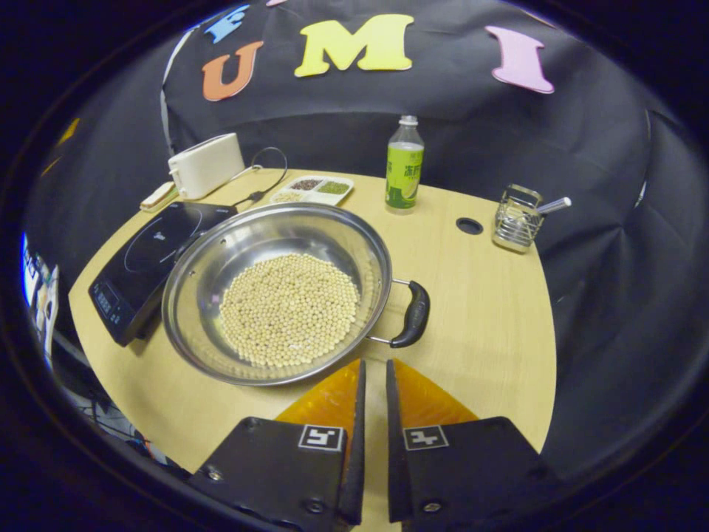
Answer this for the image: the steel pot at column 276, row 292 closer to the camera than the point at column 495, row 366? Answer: No
